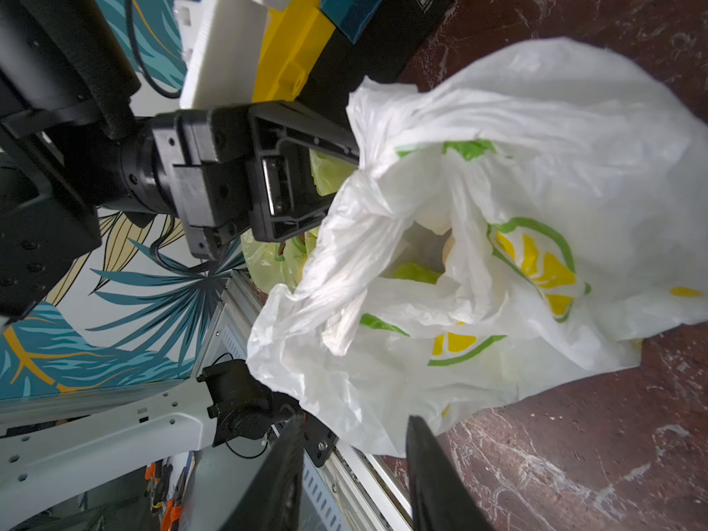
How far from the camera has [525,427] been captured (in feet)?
0.924

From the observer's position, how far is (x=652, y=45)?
0.838 ft

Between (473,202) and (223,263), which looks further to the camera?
(223,263)

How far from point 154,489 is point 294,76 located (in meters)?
0.908

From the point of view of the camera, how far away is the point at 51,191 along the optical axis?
0.155 meters

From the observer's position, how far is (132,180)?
17.0cm

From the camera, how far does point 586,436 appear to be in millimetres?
254

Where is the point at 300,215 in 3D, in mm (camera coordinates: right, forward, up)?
(-29, 162, 26)

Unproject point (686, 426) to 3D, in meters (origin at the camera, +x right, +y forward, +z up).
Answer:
(0.241, 0.219, -0.109)

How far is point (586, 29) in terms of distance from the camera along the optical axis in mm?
289

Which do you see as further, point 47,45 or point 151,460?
point 151,460

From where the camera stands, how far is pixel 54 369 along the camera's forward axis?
0.533 metres

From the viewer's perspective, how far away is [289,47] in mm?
333

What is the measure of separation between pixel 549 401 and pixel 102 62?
15.30 inches

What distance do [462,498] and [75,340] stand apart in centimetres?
70.7

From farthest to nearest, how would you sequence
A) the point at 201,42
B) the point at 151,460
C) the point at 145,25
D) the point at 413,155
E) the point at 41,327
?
the point at 41,327, the point at 145,25, the point at 151,460, the point at 201,42, the point at 413,155

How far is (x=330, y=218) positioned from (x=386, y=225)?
24 millimetres

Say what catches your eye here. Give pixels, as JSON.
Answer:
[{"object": "bagged pear", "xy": [412, 274]}]
